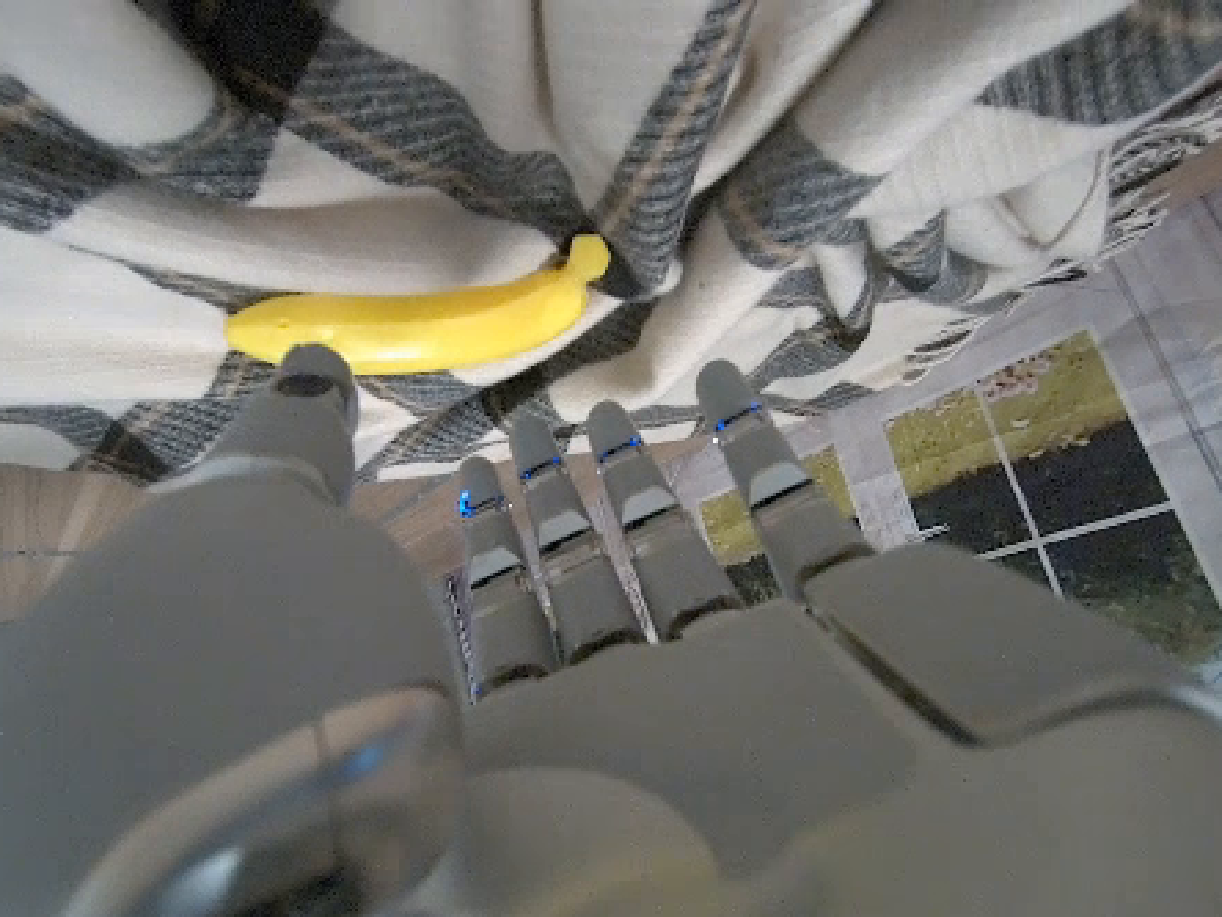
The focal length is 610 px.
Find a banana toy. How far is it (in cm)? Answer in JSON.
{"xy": [458, 329], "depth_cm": 28.6}
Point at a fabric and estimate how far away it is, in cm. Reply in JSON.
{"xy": [6, 183], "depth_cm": 17.2}
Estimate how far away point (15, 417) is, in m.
0.32
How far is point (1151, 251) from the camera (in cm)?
41.9
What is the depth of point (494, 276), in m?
0.25
